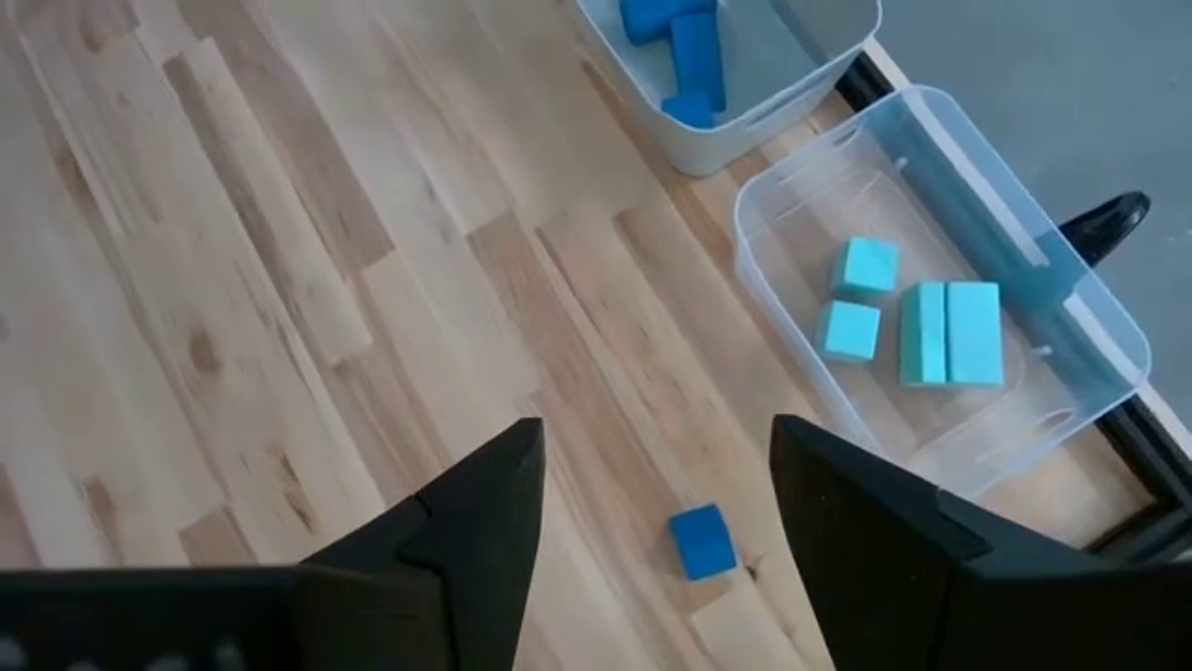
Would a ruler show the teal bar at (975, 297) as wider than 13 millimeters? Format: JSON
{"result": true}
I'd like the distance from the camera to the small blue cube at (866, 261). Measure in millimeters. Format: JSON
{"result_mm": 364}
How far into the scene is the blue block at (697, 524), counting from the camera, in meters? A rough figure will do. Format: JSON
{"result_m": 0.37}
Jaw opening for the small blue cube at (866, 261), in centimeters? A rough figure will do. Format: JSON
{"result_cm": 4}
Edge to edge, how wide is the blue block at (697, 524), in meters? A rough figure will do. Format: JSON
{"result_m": 0.03}
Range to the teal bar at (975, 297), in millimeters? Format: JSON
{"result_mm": 357}
